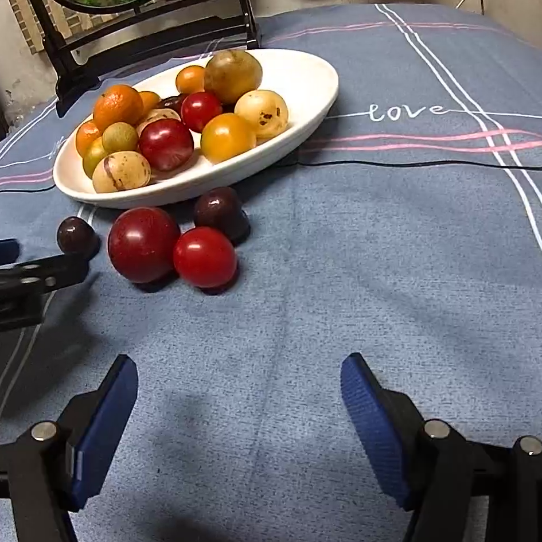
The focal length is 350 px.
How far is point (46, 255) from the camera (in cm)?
24.1
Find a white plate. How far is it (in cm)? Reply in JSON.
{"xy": [306, 86], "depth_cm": 27.6}
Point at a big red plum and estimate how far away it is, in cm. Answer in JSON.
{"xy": [143, 245], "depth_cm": 17.2}
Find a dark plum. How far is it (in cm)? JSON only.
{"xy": [75, 236], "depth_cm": 21.6}
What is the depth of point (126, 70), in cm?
55.0
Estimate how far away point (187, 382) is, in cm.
14.8
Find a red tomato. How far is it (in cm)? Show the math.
Location: (205, 257)
Opposite edges: (172, 258), (237, 258)
Size in the image = 237 − 172 = 65 px
Physical size ≈ 3.2 cm
Depth = focal length × physical size ÷ size in the image = 350 × 3.2 ÷ 65 = 17.2 cm
